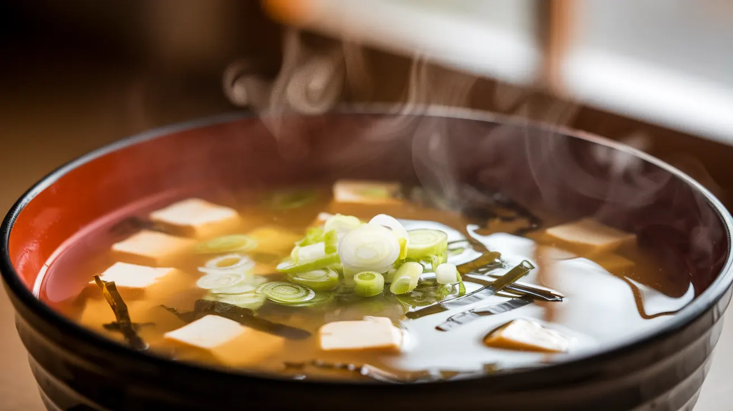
(1) How wide does the green onion white ring at column 369, row 248 measure?
Solution: 0.4 inches
(2) Whats the length of the sliced green onion at column 239, row 300
Solution: 0.4 inches
(3) Report the longest visible dimension of the tofu cube at column 228, row 340.
Solution: 0.7 inches
